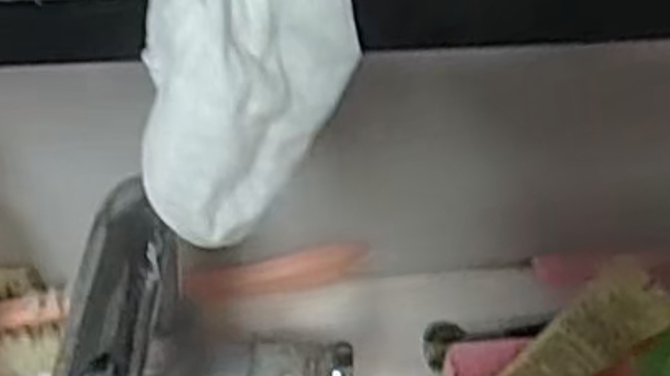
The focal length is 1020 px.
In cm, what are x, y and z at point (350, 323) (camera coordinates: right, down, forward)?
(0.7, 6.3, 48.0)

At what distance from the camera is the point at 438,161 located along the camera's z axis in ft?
1.611

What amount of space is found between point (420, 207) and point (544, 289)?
69 millimetres

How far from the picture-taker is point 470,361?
475 millimetres

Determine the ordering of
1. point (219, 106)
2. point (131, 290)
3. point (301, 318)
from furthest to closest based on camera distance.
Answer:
1. point (301, 318)
2. point (131, 290)
3. point (219, 106)

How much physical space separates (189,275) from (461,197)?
137 millimetres

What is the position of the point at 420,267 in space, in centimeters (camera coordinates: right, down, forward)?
(4.1, 3.9, 50.3)

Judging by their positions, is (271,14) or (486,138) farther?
(486,138)

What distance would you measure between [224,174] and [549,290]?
321 millimetres

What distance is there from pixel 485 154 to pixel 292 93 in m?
0.296

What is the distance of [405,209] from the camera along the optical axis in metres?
0.492

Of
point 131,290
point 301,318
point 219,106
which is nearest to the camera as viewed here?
point 219,106

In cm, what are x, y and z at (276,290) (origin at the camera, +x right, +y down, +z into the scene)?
(-2.7, 4.7, 46.5)

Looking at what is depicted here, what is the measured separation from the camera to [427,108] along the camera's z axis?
1.588 feet

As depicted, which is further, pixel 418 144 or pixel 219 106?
pixel 418 144

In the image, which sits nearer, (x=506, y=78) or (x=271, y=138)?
(x=271, y=138)

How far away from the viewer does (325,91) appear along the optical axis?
211mm

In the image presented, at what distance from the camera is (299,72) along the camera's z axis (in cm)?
20.8

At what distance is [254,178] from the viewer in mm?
211

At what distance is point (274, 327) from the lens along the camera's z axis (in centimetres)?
46.6

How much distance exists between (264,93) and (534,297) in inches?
12.61

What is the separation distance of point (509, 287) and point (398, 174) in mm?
75

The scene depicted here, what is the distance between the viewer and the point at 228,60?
0.193 m
